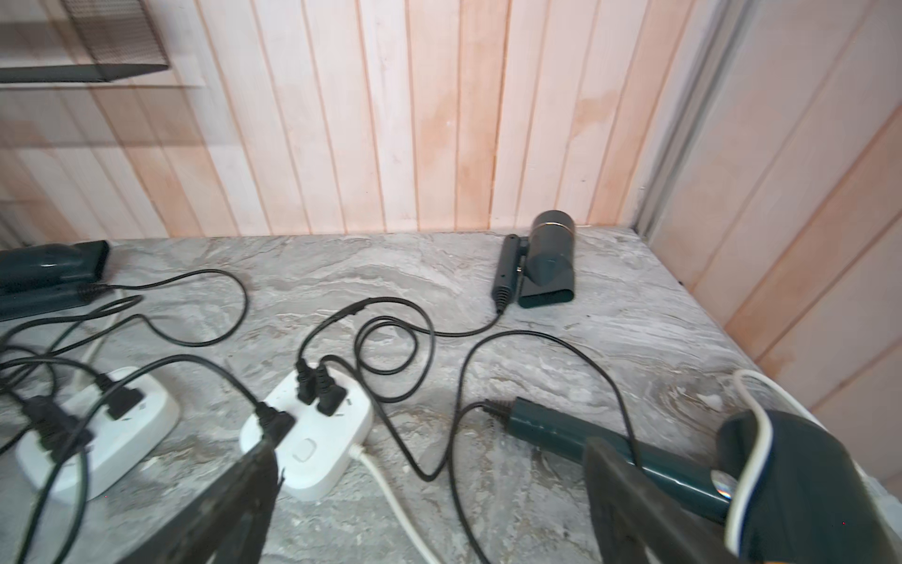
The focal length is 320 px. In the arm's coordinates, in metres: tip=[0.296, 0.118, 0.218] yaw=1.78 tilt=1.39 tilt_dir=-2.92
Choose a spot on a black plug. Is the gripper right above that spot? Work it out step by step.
Black plug: at (330, 392)
Spot straight below the gripper: below the image
Offset right in the image ≈ -0.109 m
Offset up in the image ≈ 0.129 m
Image right, in the arm's axes = (cos(yaw), sin(yaw)) = (cos(1.78), sin(1.78)) = (-0.208, 0.978)
Image up, in the arm's axes = (-sin(yaw), cos(yaw)) = (-0.978, -0.208)
Move = offset right * image right + offset up * image up = -0.109 * (-0.208, 0.978) + 0.129 * (-0.978, -0.208) = (-0.103, -0.133) m
Goal = tip + move = (0.296, 0.118) + (-0.103, -0.133) = (0.193, -0.015) m
Length of the move = sqrt((-0.103)^2 + (-0.133)^2) = 0.168 m
Lined up (within 0.02 m)? 0.168 >= 0.02, so no
